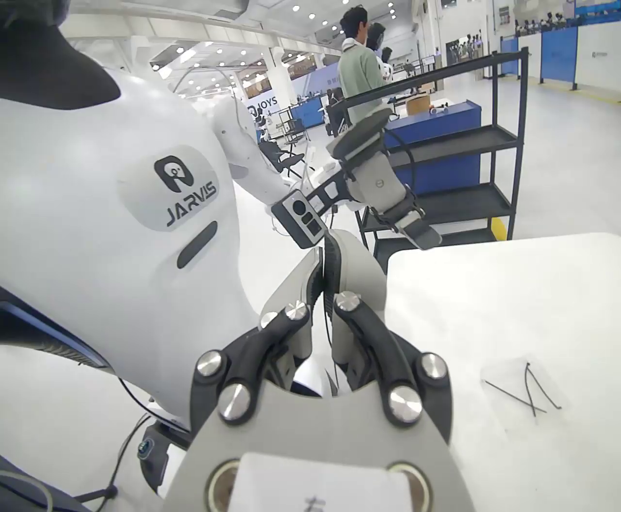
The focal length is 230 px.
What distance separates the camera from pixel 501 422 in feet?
1.101

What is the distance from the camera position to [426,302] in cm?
56.0

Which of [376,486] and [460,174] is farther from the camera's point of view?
[460,174]

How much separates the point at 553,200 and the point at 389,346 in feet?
8.220

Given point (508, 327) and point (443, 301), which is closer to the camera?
point (508, 327)

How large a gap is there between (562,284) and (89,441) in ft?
7.086

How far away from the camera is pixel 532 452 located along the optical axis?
0.961ft

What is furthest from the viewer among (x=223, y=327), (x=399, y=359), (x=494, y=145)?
(x=494, y=145)

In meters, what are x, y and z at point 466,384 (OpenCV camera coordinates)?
(0.266, 0.253, 0.396)

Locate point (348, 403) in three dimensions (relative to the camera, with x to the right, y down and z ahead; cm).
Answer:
(0.8, 4.2, 5.9)

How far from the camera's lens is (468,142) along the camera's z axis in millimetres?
1124

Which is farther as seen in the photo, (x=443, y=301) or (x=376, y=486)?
(x=443, y=301)

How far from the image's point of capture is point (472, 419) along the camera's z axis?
0.352 meters

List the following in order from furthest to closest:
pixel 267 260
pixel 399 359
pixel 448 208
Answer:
pixel 267 260 → pixel 448 208 → pixel 399 359

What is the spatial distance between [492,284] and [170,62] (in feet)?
20.347

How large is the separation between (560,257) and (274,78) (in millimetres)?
6477

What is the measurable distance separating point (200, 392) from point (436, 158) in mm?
1277

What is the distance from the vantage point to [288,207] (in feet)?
0.890

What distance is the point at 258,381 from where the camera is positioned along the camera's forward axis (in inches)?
2.52

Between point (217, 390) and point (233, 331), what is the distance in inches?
12.84

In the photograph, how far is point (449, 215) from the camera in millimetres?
1213

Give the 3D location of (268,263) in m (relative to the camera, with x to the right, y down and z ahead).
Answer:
(-0.453, 0.194, 2.203)

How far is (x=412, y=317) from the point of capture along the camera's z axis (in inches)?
21.24
